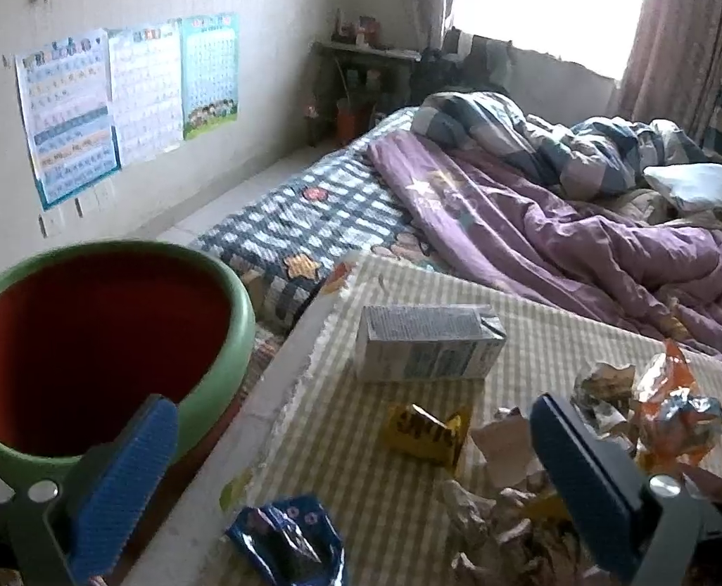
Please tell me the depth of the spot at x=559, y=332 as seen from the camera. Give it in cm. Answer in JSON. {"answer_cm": 38.6}
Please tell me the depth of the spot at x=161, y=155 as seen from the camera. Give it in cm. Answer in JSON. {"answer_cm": 161.9}
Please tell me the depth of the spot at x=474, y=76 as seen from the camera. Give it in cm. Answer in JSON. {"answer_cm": 233.9}
